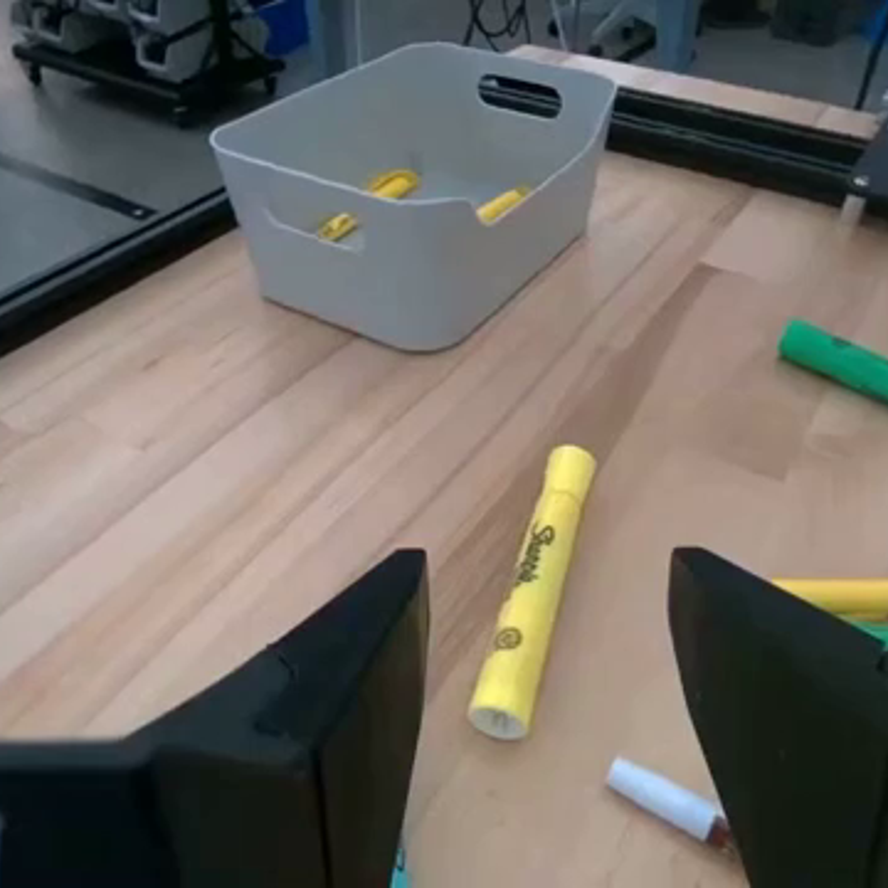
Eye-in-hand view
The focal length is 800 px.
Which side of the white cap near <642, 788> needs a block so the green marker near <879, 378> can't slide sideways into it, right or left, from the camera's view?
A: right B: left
A
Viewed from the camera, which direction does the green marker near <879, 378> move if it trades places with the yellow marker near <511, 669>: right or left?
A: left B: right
A
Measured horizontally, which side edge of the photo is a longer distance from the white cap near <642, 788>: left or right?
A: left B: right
A
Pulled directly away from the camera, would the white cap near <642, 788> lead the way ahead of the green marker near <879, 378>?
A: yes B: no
B
